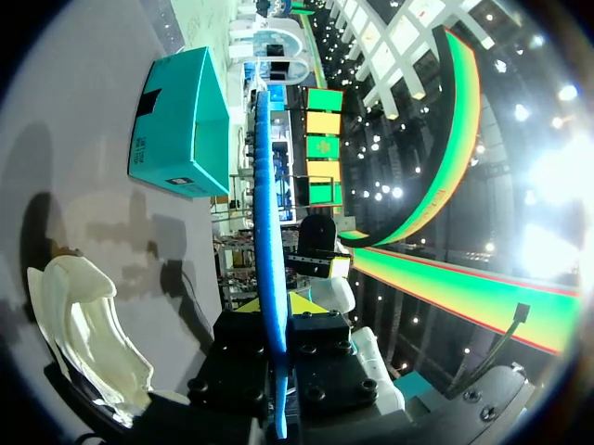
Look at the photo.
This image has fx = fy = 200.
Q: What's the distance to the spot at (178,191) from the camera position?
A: around 471 mm
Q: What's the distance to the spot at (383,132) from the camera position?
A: around 5295 mm
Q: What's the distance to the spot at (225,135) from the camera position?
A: around 632 mm
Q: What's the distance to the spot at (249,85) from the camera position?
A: around 4284 mm
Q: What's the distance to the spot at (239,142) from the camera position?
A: around 5480 mm
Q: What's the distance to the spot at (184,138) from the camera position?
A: around 277 mm
